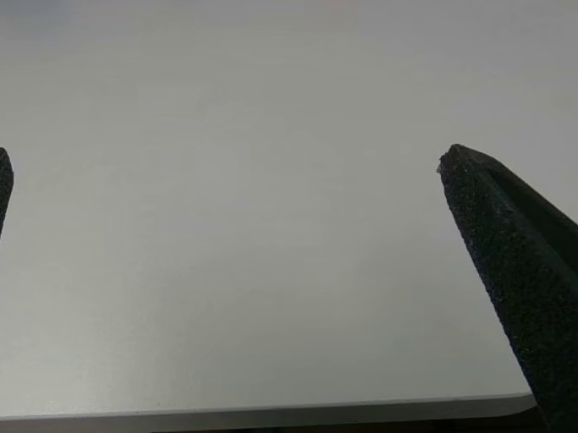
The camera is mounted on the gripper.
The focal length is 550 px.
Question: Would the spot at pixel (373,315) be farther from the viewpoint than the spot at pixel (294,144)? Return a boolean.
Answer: false

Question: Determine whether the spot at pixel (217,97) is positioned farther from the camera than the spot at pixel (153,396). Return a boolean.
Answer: true

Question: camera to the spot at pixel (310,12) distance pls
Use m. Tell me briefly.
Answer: It's about 0.427 m away.

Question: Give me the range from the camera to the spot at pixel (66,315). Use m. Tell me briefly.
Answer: 0.238 m, roughly.

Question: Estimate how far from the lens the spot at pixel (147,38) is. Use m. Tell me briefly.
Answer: Roughly 0.397 m from the viewpoint.

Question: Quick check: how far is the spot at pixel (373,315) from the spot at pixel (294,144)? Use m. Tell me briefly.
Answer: Straight line: 0.116 m.

